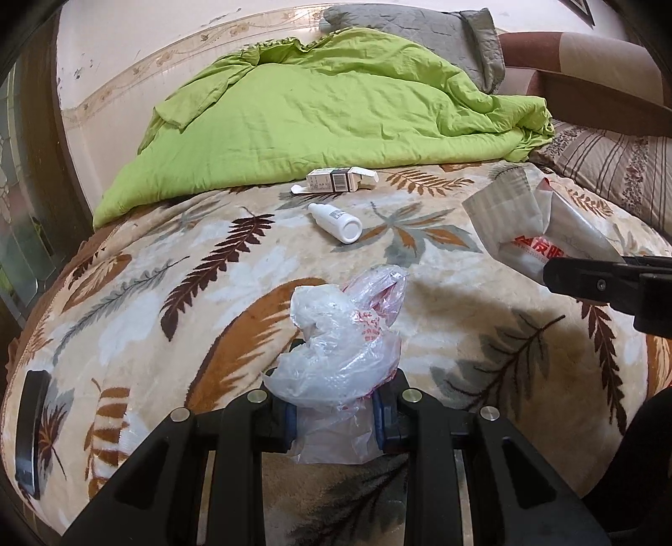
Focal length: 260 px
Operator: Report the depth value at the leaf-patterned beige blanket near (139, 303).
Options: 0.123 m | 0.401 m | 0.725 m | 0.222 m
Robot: 0.222 m
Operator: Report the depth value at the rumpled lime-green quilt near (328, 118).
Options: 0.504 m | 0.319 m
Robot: 0.504 m
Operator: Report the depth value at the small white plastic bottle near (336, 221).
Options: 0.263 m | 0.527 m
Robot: 0.263 m
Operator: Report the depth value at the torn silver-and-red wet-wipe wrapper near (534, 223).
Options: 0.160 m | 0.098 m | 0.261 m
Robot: 0.098 m
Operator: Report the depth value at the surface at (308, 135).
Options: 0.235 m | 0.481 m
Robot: 0.481 m
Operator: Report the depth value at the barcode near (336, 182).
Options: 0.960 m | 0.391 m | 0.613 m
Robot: 0.391 m
